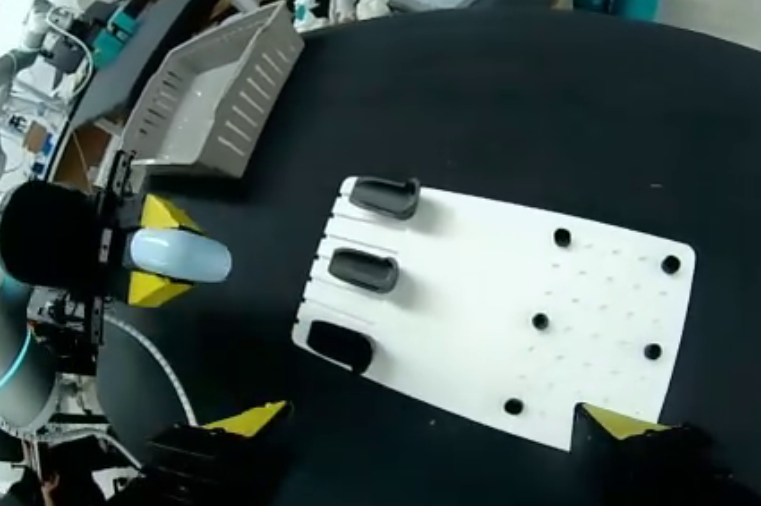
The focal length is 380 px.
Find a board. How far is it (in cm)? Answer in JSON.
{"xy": [607, 331], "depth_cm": 23.3}
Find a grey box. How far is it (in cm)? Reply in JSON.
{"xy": [215, 90], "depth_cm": 49.9}
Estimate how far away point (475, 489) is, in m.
0.245
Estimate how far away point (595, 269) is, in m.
0.245
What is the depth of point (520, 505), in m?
0.231
